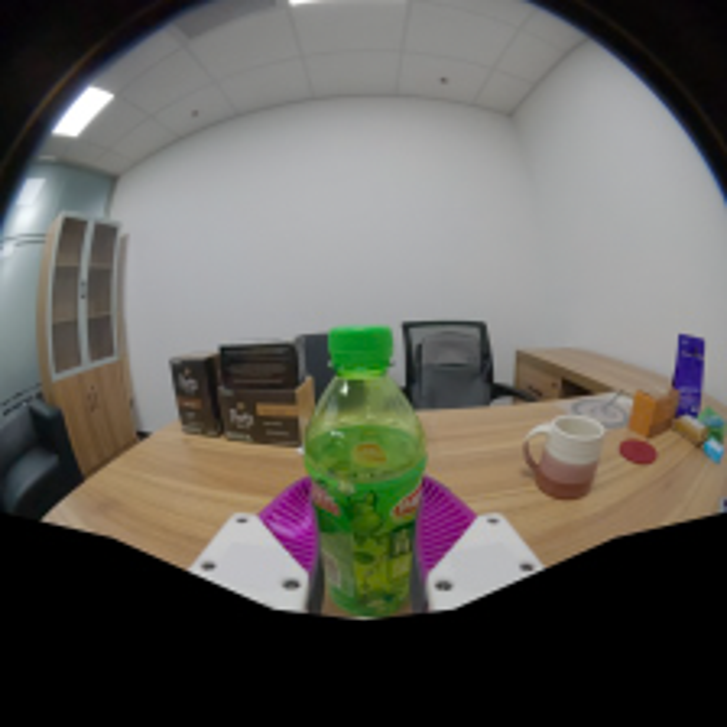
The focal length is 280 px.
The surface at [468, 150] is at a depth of 56.3 inches.
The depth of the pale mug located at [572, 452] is 9.0 inches.
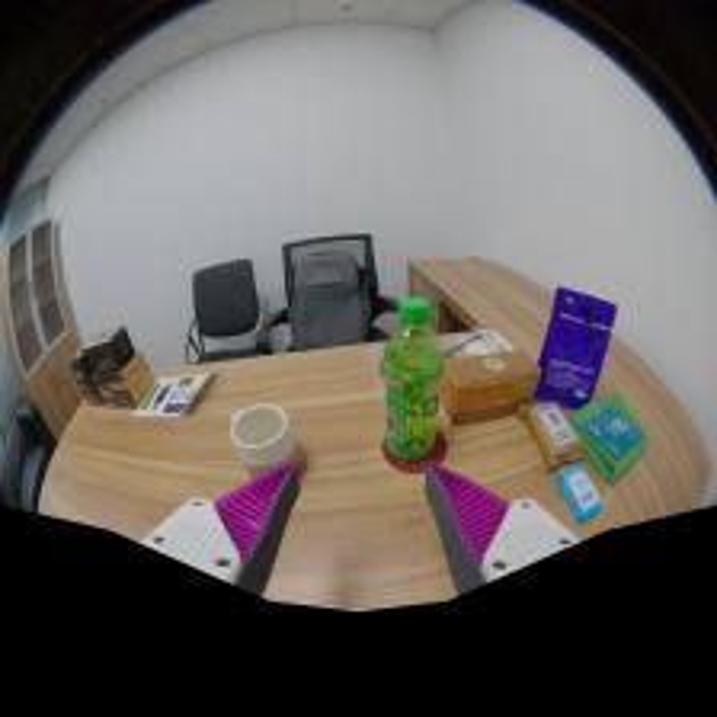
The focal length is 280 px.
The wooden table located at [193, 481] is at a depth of 12.5 inches.
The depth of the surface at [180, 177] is 45.5 inches.
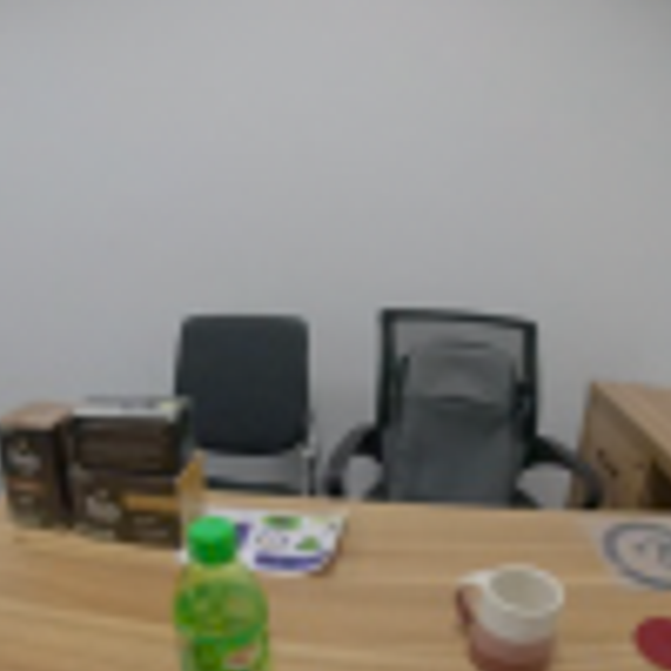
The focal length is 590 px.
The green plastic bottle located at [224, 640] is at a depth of 12.7 inches.
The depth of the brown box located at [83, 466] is 25.0 inches.
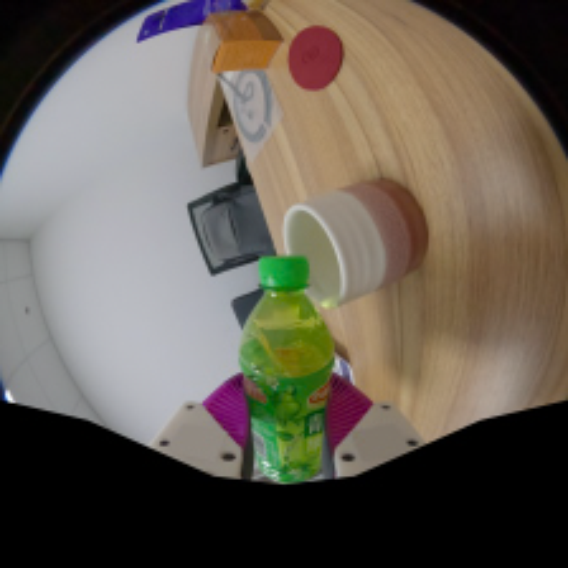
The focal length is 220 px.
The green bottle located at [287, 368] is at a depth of 3.7 inches.
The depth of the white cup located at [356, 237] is 4.4 inches.
